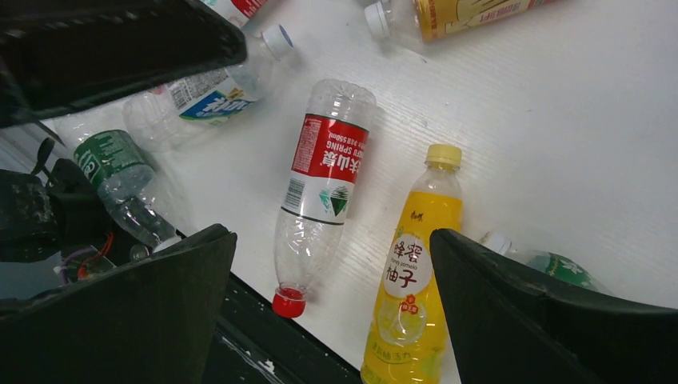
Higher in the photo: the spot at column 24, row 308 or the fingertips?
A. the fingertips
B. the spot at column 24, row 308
A.
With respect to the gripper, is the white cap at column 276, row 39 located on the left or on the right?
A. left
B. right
A.
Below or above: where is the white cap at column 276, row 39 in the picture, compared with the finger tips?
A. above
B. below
A.
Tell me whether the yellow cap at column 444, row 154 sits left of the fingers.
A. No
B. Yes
A.
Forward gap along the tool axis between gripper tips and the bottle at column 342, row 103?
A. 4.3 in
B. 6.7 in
B.
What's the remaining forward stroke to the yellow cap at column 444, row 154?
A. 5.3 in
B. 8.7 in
A.
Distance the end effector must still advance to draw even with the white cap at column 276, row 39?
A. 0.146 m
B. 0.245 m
B.
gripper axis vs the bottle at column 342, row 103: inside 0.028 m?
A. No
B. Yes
A.
